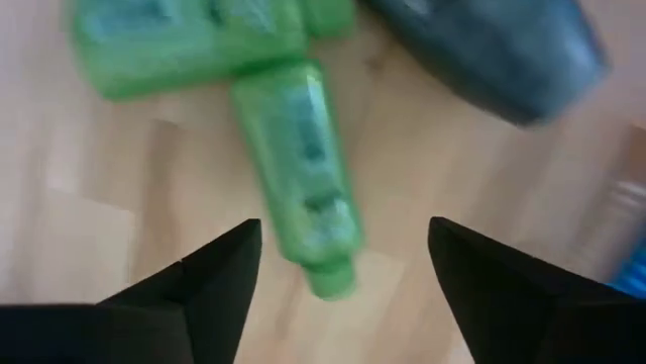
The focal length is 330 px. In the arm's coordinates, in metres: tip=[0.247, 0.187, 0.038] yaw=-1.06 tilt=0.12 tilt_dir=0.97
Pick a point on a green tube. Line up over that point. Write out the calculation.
Green tube: pixel (302, 173)
Going straight down, the gripper lands at: (350, 216)
Offset right in the image ~ -0.019 m
Offset up in the image ~ 0.017 m
Image right, in the arm's axes = (cos(yaw), sin(yaw)) = (cos(-1.06), sin(-1.06)) = (0.489, -0.872)
Image up, in the arm's axes = (-sin(yaw), cos(yaw)) = (0.872, 0.489)
Move = offset right * image right + offset up * image up = -0.019 * (0.489, -0.872) + 0.017 * (0.872, 0.489) = (0.006, 0.025) m
Goal = tip + move = (0.247, 0.187) + (0.006, 0.025) = (0.253, 0.212) m
Length of the move = sqrt(0.006**2 + 0.025**2) = 0.026 m
Lined up to begin with (within 0.02 m)? 0.026 >= 0.02, so no
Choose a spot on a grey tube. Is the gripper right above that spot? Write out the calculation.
Grey tube: pixel (494, 51)
Going straight down, the gripper lands at: (350, 216)
Offset right in the image ~ 0.042 m
Offset up in the image ~ 0.059 m
Image right, in the arm's axes = (cos(yaw), sin(yaw)) = (cos(-1.06), sin(-1.06)) = (0.489, -0.872)
Image up, in the arm's axes = (-sin(yaw), cos(yaw)) = (0.872, 0.489)
Move = offset right * image right + offset up * image up = 0.042 * (0.489, -0.872) + 0.059 * (0.872, 0.489) = (0.072, -0.008) m
Goal = tip + move = (0.247, 0.187) + (0.072, -0.008) = (0.319, 0.179) m
Length of the move = sqrt(0.072**2 + (-0.008)**2) = 0.072 m
Lined up (within 0.02 m)? 0.072 >= 0.02, so no
